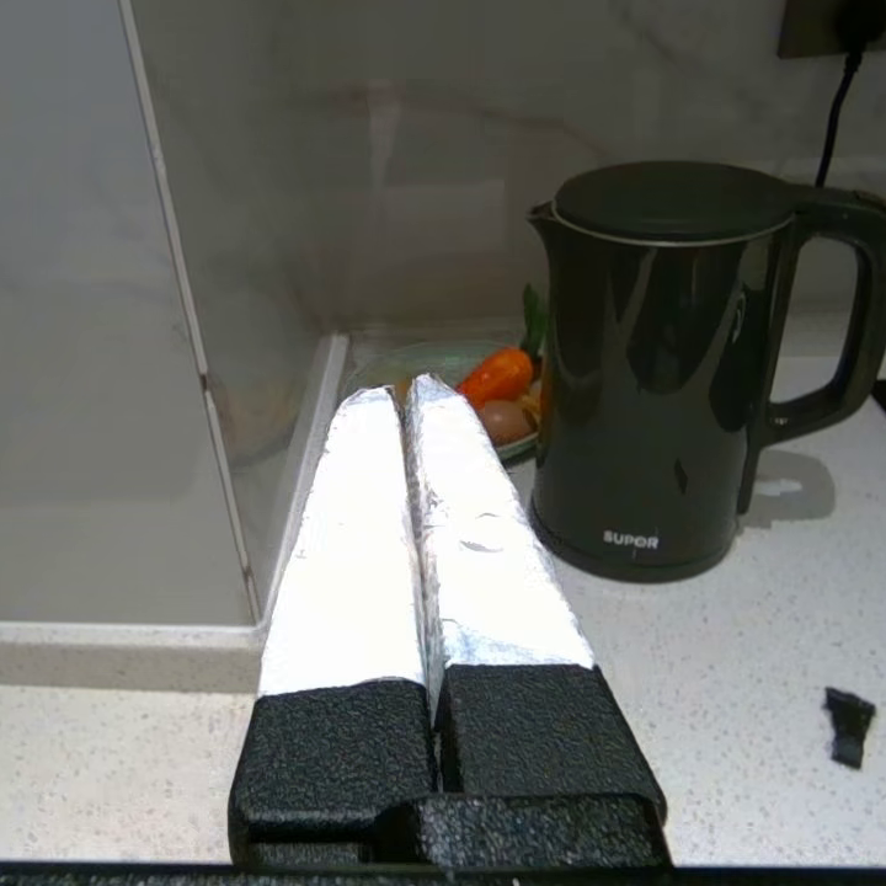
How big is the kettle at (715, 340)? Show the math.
Actual size ≈ 25.2 cm
Edges: (714, 163), (718, 561)
Apparent size = sqrt((718 - 714)^2 + (561 - 163)^2) = 398 px
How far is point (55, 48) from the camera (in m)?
0.305
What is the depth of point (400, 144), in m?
0.697
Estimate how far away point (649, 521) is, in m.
0.505
